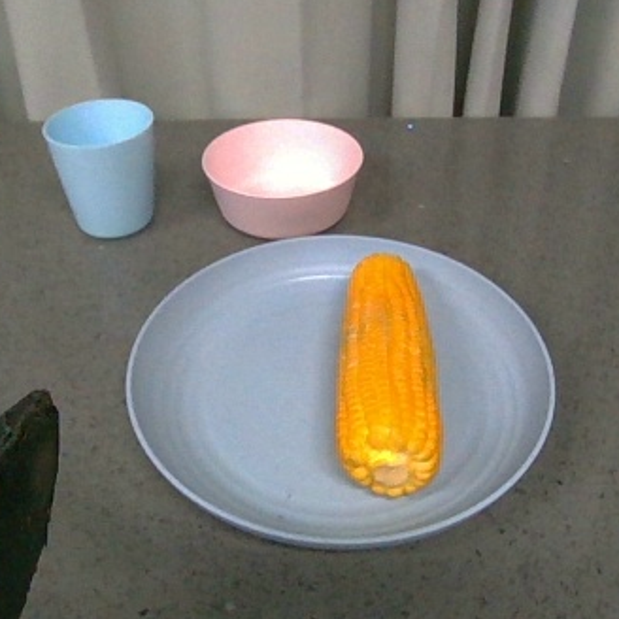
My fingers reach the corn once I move 3.0 cm to the right, 17.1 cm down and 17.7 cm forward.
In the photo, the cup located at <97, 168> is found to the left of the gripper.
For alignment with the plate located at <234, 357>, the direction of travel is left.
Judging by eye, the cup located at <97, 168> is 50.6 cm from the camera.
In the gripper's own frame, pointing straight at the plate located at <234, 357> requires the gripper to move down.
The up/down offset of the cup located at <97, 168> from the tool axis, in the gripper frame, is 14.3 cm down.
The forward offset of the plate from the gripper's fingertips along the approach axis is 26.5 cm.
